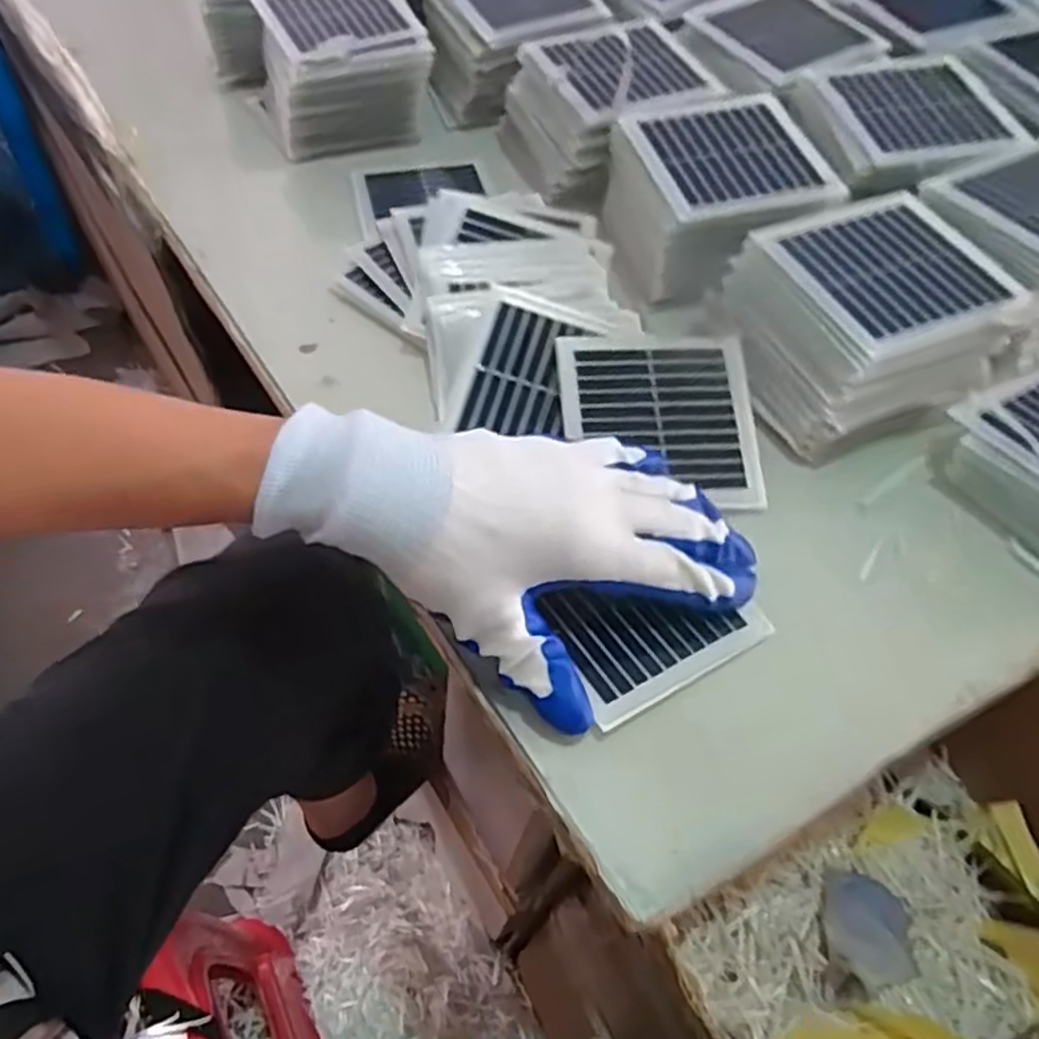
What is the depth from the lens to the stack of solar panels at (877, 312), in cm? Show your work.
Opposite edges: (756, 412), (1030, 292)
Physical size across the view ~ 15.3 cm
Apparent size = sqrt((1030 - 756)**2 + (412 - 292)**2) = 299 px
Focal length ~ 770 px
Depth = focal length * physical size / apparent size = 770 * 15.3 / 299 = 39.4 cm
